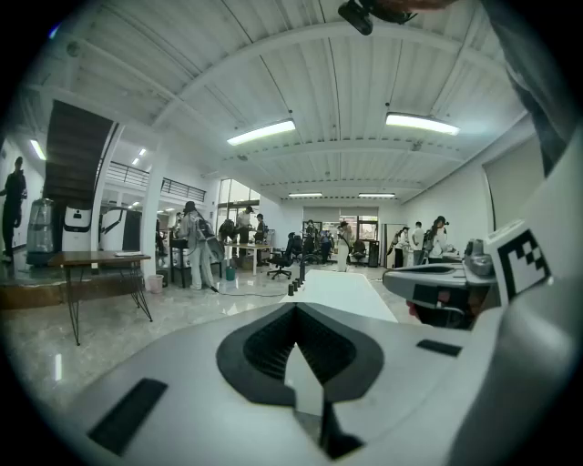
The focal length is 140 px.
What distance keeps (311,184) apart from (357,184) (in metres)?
1.52

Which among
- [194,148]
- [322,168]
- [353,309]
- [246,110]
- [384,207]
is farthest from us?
[384,207]

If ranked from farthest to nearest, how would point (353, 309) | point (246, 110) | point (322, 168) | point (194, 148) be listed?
point (322, 168)
point (194, 148)
point (246, 110)
point (353, 309)

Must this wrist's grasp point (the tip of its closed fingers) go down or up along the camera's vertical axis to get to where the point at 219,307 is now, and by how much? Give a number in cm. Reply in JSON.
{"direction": "down", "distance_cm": 101.7}

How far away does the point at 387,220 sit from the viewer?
4.98 m

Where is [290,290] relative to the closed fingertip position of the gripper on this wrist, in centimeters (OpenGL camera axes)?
(-4.1, -40.4, -93.8)

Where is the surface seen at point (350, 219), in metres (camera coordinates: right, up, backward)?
(2.256, 0.558, -5.315)

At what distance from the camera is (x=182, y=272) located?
2.05m

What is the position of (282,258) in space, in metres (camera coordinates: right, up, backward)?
(-0.288, -0.617, -3.414)

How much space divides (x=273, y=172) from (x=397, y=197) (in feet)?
16.05

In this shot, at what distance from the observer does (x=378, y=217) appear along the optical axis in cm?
508.6

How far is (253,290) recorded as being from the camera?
8.206 ft

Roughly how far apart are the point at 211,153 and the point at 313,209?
4.09 meters

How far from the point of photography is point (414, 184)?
345.4cm

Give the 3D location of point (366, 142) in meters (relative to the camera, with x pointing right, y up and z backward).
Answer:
(1.387, 1.755, -2.180)

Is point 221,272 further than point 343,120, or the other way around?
point 221,272

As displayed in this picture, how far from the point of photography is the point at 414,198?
4.15 metres

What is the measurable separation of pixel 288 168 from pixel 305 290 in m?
3.45

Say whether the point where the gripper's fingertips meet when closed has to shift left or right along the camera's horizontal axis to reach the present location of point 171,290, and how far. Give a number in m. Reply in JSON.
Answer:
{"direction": "left", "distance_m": 2.180}

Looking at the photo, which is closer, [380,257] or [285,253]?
[285,253]

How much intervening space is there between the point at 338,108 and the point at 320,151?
94.0 cm

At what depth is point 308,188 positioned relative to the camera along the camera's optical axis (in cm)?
467.6

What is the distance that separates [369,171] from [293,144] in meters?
2.29

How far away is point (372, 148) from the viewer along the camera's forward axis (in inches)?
85.16

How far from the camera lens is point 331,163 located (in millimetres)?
3258

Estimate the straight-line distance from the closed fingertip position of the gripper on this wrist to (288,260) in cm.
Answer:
330.2
